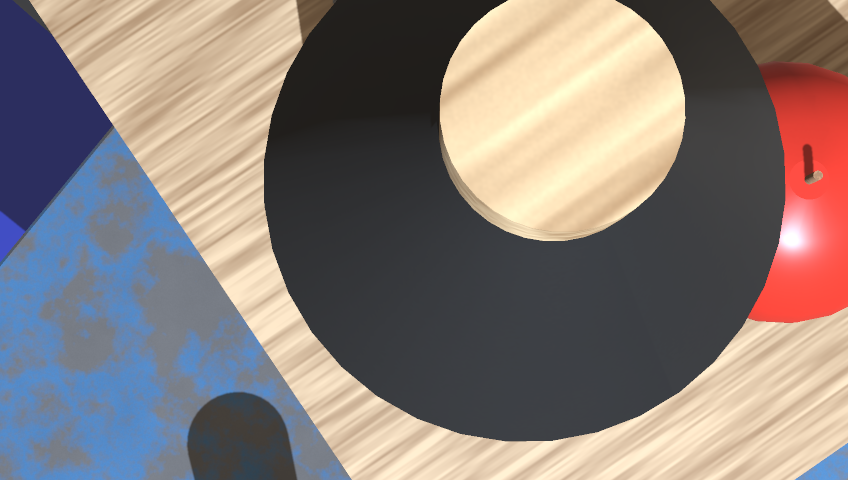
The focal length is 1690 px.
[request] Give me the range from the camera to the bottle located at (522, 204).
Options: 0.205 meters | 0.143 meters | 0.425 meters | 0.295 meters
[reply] 0.205 meters
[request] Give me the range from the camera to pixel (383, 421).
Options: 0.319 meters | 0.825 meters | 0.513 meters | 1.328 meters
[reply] 0.513 meters
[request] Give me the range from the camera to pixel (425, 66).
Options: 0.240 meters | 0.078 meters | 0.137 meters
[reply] 0.240 meters
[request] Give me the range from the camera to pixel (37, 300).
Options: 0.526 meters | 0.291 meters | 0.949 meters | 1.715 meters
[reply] 0.949 meters
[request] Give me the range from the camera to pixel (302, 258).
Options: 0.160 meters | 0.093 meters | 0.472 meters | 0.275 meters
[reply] 0.275 meters
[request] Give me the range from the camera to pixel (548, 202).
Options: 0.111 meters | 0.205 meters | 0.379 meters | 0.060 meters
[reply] 0.205 meters
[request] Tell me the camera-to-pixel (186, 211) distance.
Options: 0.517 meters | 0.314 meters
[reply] 0.517 meters
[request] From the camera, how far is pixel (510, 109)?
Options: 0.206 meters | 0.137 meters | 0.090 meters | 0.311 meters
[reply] 0.206 meters
